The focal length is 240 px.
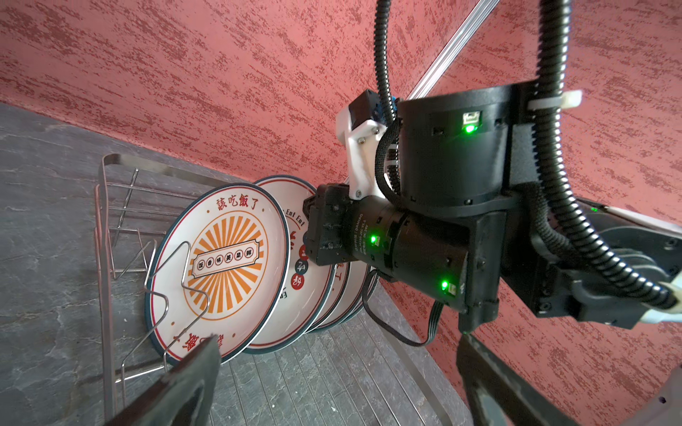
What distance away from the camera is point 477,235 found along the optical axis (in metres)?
0.128

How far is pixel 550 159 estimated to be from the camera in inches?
4.23

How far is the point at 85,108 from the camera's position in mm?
417

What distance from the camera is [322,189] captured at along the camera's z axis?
0.199 metres

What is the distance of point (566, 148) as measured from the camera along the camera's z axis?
58.4 cm

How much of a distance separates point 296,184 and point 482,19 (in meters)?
0.855

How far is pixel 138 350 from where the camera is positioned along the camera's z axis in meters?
0.243

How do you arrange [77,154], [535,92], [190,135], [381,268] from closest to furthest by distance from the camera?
[535,92], [381,268], [77,154], [190,135]

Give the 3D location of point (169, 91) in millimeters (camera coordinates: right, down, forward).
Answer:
(-324, -216, 460)

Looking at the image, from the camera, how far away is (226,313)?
23.9cm

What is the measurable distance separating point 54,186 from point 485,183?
0.476 meters

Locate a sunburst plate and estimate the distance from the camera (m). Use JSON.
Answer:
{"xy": [222, 265], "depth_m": 0.262}

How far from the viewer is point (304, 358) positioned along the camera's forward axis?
36.3cm

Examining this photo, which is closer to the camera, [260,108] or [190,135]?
[190,135]

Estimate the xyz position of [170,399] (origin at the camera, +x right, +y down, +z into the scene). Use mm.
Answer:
(-48, 50, 68)

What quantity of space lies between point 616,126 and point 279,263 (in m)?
0.782

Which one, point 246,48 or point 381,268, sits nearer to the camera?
point 381,268

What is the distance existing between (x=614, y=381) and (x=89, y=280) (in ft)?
2.917
